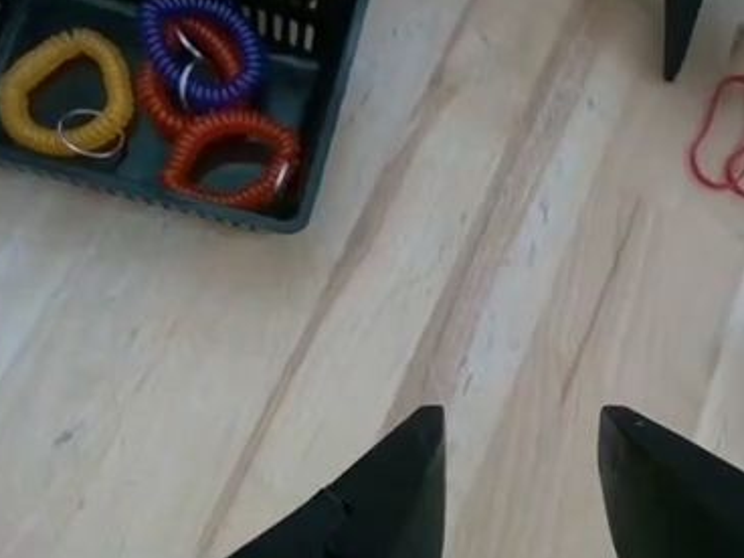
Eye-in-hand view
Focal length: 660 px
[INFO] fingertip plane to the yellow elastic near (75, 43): 19.0 centimeters
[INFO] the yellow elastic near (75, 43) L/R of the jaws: Left
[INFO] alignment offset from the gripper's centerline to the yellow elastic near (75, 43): Left: 16.8 centimeters, up: 6.9 centimeters
